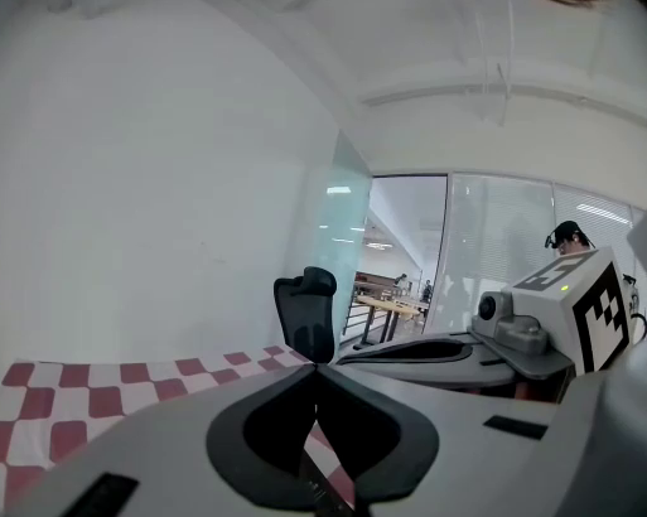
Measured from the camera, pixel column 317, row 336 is 113.9cm away.
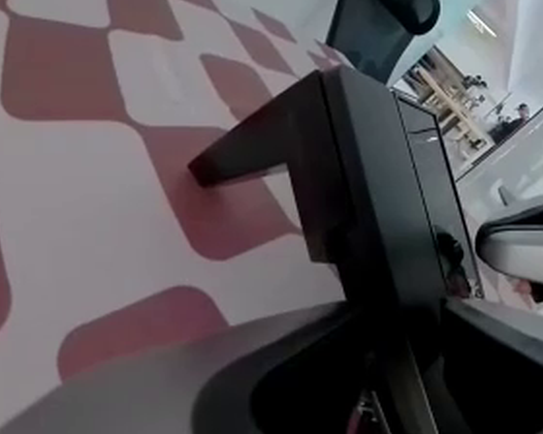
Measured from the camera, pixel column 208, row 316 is 13.2cm away.
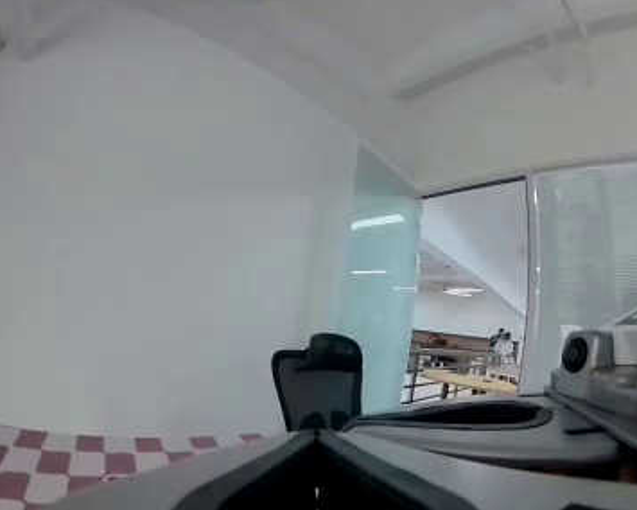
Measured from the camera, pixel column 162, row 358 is 103.7cm away.
